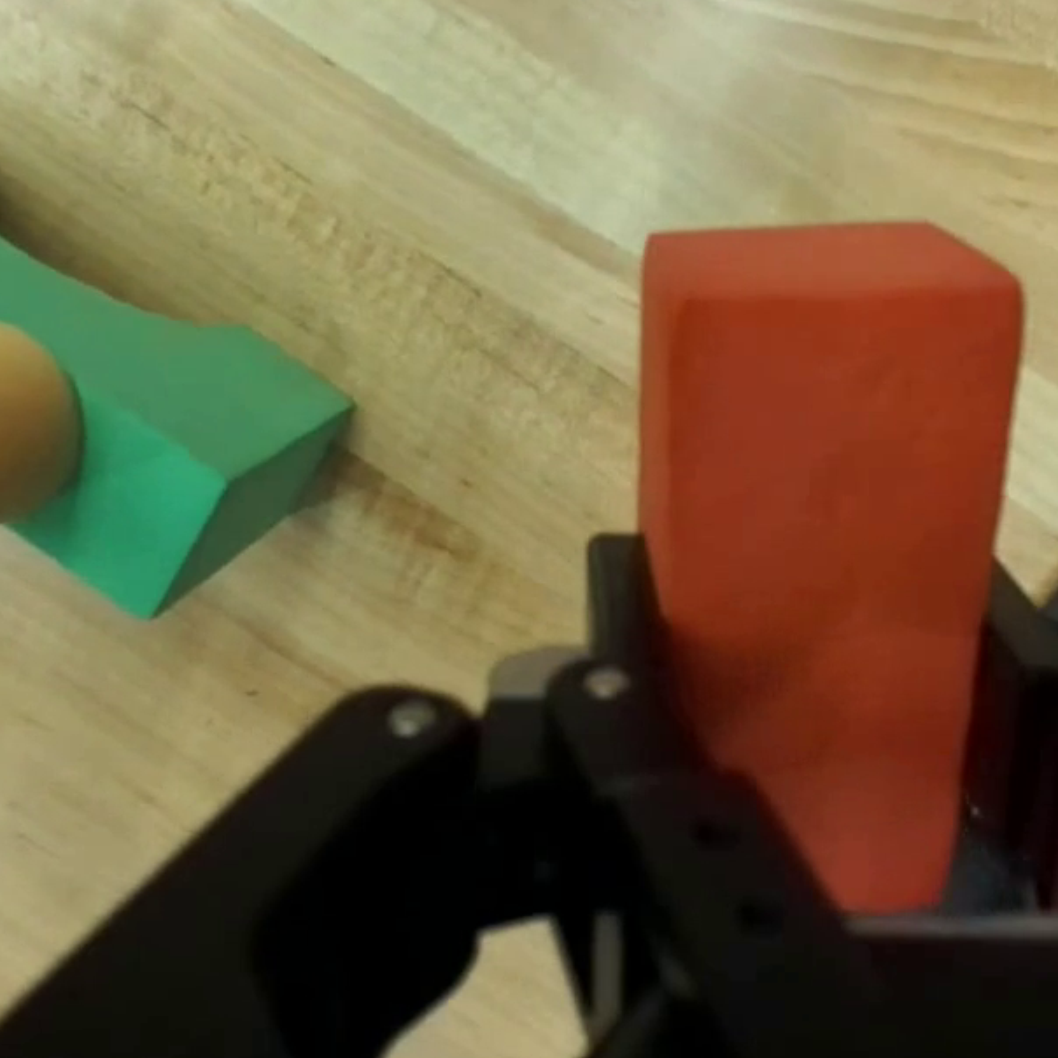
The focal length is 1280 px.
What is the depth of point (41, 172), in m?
0.32
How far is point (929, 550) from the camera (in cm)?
14.1
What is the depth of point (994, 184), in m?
0.28
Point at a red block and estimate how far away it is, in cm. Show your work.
Pixel: (829, 373)
Edge pixels: (652, 562), (990, 569)
Size in the image = √((990 - 652)² + (569 - 562)²) = 338 px
Real size ≈ 3.7 cm
Distance = focal length × real size / size in the image = 1280 × 3.7 / 338 = 14.0 cm
